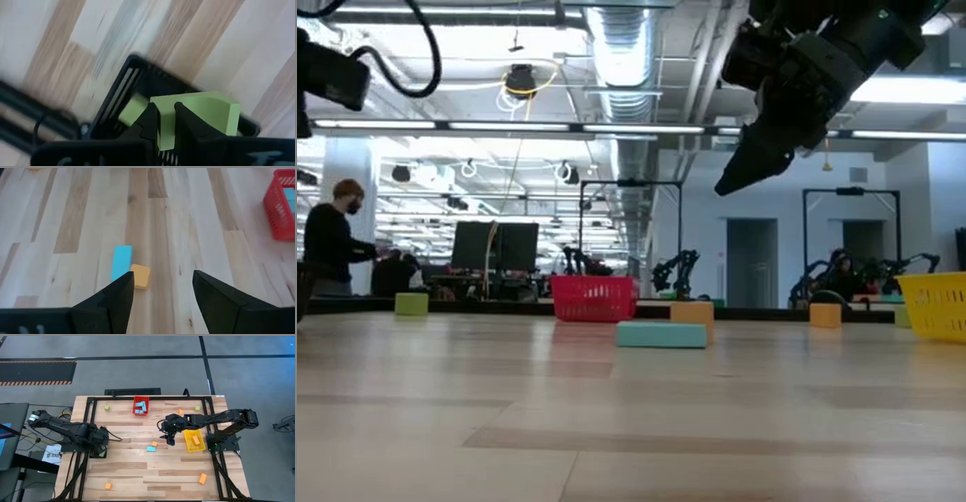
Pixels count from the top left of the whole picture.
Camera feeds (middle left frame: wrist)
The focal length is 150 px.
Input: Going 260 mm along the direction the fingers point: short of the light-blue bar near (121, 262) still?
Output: no
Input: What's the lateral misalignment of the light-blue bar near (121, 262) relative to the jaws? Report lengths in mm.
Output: left 55 mm
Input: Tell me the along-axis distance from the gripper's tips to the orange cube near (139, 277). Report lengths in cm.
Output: 9.0 cm
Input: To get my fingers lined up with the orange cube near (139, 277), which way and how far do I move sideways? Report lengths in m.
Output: left 0.025 m
